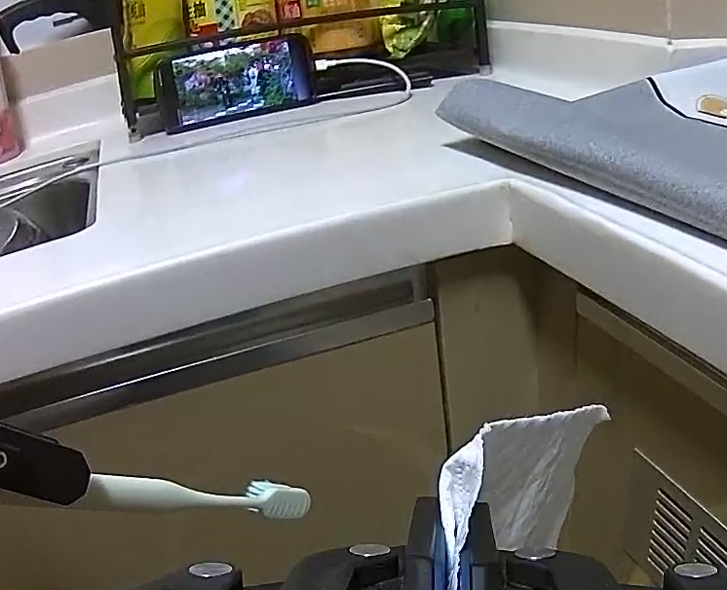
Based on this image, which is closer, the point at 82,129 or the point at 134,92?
the point at 134,92

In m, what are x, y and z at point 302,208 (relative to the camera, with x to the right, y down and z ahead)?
(-0.035, -0.049, 0.413)

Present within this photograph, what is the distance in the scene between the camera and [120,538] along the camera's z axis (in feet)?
1.374

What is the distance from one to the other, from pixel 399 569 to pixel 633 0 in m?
0.620

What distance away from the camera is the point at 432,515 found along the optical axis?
124mm

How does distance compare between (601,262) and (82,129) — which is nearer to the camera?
(601,262)

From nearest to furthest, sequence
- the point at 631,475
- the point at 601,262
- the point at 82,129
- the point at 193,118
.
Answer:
the point at 601,262
the point at 631,475
the point at 193,118
the point at 82,129

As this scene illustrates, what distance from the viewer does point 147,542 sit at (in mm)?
428

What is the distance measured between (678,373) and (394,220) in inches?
6.77

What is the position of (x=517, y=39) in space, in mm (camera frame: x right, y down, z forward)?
(166, -289, 772)

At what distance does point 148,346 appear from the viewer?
38.5 cm

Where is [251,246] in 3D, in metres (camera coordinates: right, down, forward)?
(-0.058, -0.025, 0.380)

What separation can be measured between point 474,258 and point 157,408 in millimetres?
206

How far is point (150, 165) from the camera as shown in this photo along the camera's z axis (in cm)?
59.7

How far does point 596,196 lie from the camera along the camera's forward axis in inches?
14.47

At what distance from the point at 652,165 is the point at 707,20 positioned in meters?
0.346

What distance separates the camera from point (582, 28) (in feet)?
2.205

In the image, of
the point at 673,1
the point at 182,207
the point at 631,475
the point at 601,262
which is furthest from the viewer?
the point at 673,1

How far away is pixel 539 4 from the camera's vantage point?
28.68 inches

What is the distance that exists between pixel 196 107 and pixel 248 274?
0.397 m

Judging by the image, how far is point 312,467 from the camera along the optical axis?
0.451 meters

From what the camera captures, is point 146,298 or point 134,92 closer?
point 146,298

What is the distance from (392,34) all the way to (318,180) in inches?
15.35
